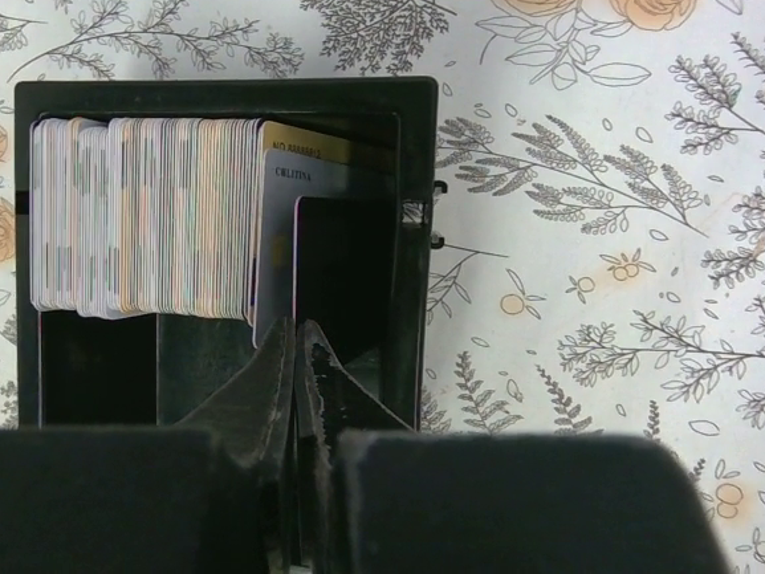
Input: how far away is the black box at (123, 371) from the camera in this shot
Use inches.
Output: 8.0 inches
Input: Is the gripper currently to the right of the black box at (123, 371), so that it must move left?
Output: yes
